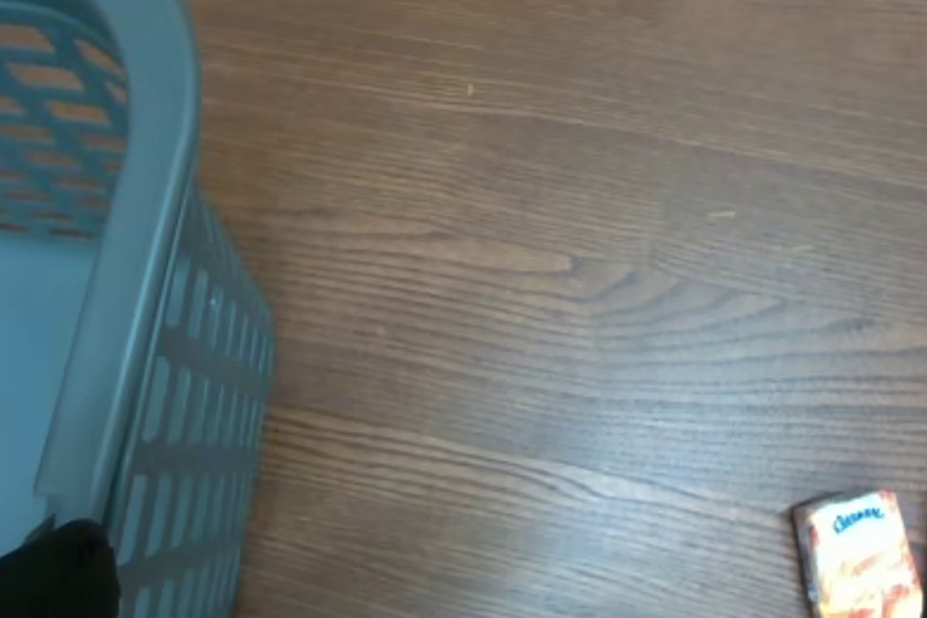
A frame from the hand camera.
Relative to the jaws, the side-to-side position of the grey plastic basket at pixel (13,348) is 27.5cm left.
Ignoring sideways offset, the grey plastic basket is ahead of the fingertips along the tool axis by 29.6cm.
